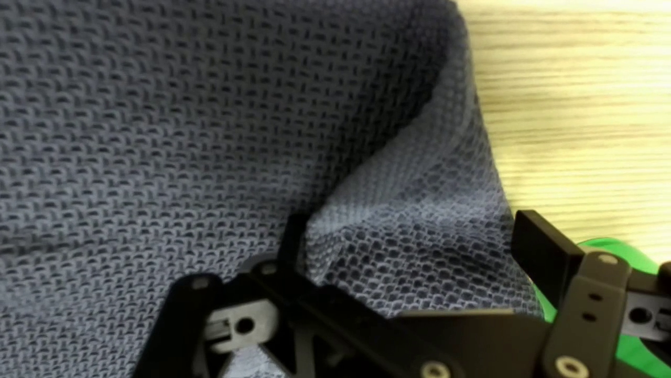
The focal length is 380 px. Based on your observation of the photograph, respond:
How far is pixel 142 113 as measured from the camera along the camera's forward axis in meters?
0.121

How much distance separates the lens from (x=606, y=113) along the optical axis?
15.0 centimetres

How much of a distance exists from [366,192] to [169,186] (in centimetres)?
7.1

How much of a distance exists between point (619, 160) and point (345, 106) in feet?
0.409

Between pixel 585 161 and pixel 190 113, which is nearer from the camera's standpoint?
pixel 190 113

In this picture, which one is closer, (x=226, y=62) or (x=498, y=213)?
(x=226, y=62)

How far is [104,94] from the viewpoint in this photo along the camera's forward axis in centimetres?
11.6

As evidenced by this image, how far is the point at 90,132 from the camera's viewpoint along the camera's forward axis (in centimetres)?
12.2

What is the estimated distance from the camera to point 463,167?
13.9cm

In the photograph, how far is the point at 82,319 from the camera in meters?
0.165

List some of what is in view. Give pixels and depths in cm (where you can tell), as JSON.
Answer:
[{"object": "cup", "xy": [633, 258]}, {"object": "cloth", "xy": [430, 251], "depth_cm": 15.9}]

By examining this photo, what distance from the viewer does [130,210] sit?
0.140 m

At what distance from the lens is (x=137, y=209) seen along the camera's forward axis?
140 mm

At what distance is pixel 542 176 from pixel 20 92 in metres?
0.188

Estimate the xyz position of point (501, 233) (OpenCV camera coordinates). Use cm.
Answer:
(6.8, 2.1, 16.1)

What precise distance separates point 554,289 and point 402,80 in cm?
8.6

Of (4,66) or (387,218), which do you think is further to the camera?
(387,218)

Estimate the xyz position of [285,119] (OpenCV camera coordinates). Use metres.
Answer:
(-0.018, -0.022, 0.131)
